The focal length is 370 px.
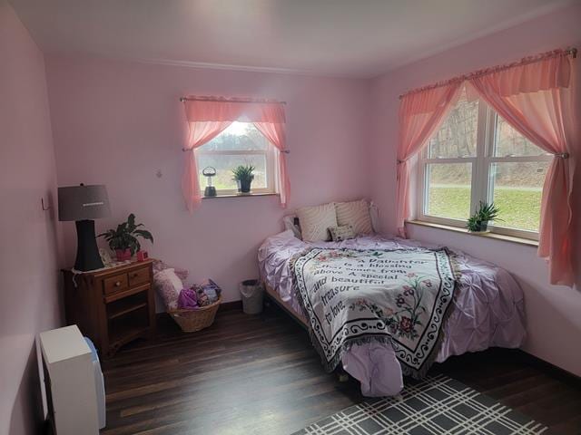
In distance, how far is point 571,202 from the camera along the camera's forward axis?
230 cm

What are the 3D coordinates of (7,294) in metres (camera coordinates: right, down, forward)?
(-1.24, 0.34, 1.60)

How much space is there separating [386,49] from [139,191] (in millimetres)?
2479

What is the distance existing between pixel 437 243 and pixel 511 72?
1.49 meters

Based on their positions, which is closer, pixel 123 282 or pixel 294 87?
pixel 123 282

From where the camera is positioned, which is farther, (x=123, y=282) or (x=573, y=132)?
(x=123, y=282)

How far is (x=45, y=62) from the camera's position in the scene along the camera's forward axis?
116 inches

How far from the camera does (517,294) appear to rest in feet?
8.53

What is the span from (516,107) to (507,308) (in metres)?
1.41

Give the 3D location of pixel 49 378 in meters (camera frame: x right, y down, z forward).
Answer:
(-1.14, 0.76, 1.73)

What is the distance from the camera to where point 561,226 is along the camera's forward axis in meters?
2.31

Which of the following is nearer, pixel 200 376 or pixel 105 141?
pixel 200 376

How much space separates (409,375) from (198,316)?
178 centimetres

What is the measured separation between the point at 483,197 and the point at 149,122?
2929mm

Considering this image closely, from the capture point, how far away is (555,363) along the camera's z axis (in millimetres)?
2465

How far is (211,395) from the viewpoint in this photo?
232cm

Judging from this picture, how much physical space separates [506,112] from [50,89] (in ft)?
11.5

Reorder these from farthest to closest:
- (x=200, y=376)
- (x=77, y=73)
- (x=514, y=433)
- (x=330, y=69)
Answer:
(x=330, y=69)
(x=77, y=73)
(x=200, y=376)
(x=514, y=433)

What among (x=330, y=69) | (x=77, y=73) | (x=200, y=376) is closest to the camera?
(x=200, y=376)

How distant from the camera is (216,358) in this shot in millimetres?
2791

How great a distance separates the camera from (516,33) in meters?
2.56

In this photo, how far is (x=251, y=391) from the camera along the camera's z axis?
2.35 m

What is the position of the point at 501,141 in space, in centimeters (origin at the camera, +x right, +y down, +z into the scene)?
(163, -58, 282)
